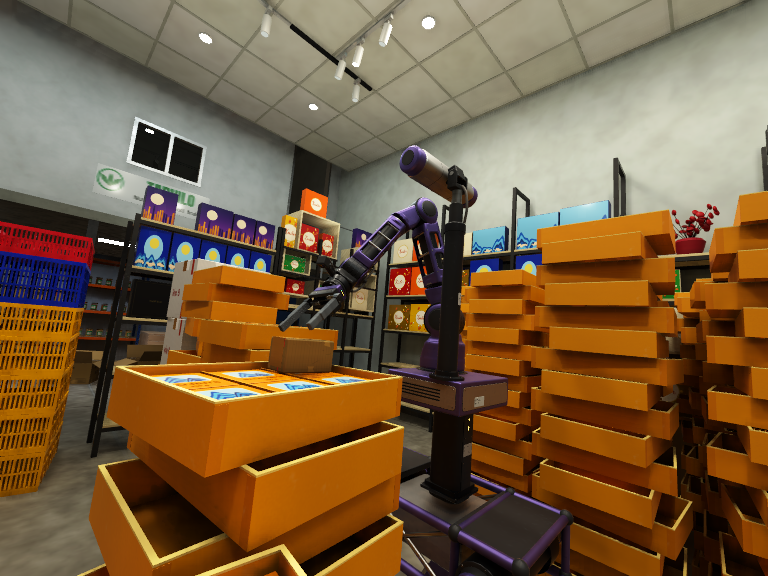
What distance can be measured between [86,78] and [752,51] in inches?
230.61

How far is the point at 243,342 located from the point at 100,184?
3.79 m

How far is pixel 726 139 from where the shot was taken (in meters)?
2.40

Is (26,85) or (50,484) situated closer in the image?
(50,484)

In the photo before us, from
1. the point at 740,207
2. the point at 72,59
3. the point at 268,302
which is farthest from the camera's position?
the point at 72,59

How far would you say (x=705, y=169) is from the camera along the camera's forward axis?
2.45 metres

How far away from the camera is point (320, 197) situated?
358.6 cm

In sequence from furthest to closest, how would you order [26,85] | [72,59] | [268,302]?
[72,59] → [26,85] → [268,302]

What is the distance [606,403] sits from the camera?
994mm

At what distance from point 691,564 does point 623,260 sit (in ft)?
4.92

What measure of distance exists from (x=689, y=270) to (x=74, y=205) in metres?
5.50

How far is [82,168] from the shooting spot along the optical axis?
11.039 ft

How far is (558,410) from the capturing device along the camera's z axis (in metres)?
1.13

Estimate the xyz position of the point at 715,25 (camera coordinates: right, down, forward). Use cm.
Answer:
(256.1, -202.8, 253.8)

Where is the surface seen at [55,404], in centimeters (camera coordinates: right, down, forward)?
(-178.5, 63.3, 178.6)

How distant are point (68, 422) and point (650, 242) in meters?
4.13

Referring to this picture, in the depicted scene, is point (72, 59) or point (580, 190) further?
point (72, 59)

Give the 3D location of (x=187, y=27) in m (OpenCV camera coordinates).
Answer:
(-1.823, -2.417, 3.048)

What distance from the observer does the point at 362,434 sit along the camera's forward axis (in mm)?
617

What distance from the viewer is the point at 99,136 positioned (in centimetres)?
346.8

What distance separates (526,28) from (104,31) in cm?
393.1

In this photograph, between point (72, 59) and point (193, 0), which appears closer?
point (193, 0)

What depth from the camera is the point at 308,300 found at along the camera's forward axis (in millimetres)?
818
